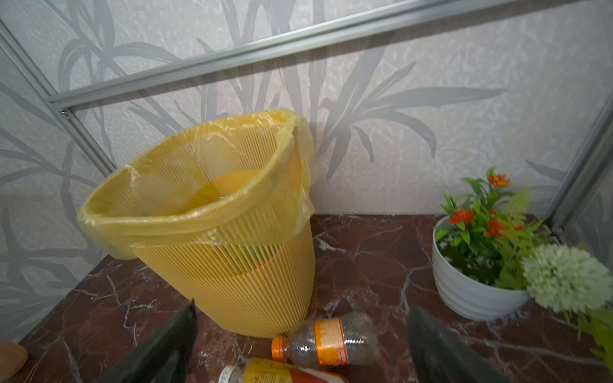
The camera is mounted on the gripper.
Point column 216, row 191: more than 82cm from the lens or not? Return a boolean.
False
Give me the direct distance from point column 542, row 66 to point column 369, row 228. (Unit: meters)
About 0.38m
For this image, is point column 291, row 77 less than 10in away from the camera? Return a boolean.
False
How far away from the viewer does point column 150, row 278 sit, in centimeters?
About 55cm
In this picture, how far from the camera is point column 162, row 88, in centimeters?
About 52cm
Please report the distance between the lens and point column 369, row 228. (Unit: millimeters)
About 518mm
